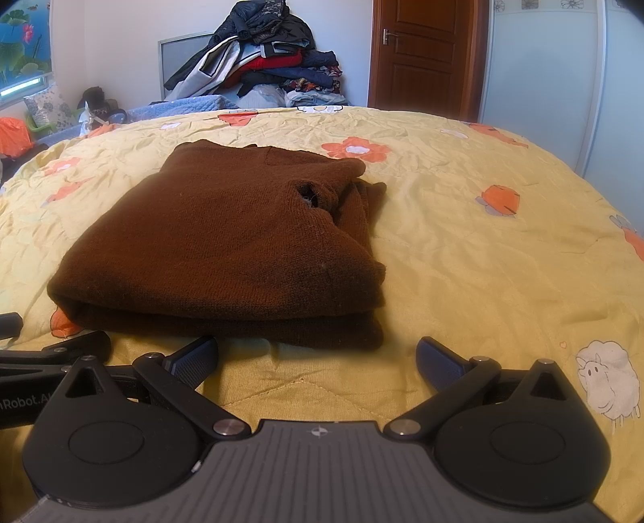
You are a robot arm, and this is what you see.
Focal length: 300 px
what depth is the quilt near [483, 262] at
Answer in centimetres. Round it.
20 cm
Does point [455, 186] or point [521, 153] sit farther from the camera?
point [521, 153]
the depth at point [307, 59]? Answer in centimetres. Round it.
172 cm
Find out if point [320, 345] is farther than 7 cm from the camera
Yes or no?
yes
